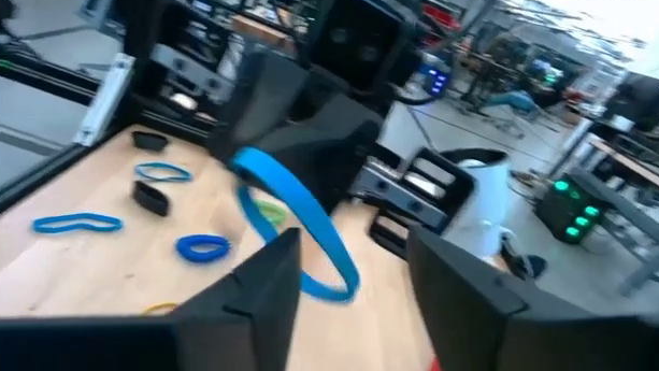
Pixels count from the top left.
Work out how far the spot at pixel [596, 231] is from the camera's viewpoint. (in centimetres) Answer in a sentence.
The camera sees the spot at pixel [596, 231] at a depth of 320 cm.
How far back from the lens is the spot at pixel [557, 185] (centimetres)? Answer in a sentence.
The spot at pixel [557, 185] has a depth from the camera of 328 cm.
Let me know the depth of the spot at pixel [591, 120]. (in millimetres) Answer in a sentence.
The spot at pixel [591, 120] is at a depth of 3475 mm.
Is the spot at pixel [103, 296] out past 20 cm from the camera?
Yes
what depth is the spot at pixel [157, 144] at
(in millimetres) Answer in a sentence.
The depth of the spot at pixel [157, 144] is 543 mm.
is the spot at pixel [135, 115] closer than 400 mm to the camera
No
